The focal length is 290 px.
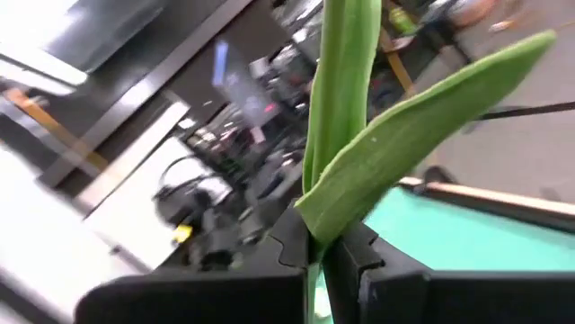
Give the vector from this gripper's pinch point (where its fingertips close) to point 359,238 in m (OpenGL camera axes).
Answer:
(0.006, -0.001, 0.035)

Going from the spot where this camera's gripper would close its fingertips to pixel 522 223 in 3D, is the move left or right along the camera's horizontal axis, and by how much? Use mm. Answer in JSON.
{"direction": "right", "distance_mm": 311}

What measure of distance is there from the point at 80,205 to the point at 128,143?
2.821 ft

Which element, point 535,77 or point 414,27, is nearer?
point 535,77

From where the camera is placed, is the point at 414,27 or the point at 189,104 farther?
the point at 189,104

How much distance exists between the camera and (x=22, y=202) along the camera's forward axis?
3.02 metres

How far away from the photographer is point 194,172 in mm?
3353

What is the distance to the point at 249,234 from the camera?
1.05 m

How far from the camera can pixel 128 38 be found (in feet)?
10.78

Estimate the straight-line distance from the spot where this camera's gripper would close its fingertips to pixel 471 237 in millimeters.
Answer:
449

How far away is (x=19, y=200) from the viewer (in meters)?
3.00

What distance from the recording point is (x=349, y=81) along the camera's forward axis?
0.09 meters

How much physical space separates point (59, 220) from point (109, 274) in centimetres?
77.9

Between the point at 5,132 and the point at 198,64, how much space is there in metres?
2.19

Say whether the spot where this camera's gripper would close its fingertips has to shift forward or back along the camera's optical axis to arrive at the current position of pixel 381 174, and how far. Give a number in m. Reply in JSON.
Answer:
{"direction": "back", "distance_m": 0.032}

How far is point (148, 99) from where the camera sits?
132.91 inches

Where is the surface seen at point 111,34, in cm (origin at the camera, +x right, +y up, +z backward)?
(-193.9, 135.8, -308.5)

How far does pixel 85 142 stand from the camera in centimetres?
325.4

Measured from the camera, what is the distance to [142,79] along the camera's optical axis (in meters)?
3.35

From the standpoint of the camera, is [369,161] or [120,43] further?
[120,43]

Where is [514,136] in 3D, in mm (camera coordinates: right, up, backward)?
(1395, 165, -1838)

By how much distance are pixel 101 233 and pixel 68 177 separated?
2.526ft

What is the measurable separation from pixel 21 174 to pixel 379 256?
4.29 metres

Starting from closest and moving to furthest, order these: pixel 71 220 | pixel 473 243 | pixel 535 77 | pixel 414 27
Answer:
pixel 473 243 < pixel 535 77 < pixel 414 27 < pixel 71 220

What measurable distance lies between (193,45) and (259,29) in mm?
826

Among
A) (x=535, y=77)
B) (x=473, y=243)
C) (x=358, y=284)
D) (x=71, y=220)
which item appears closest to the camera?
(x=358, y=284)

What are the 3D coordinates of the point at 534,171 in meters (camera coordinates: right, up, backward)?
(1.270, -0.048, -1.535)
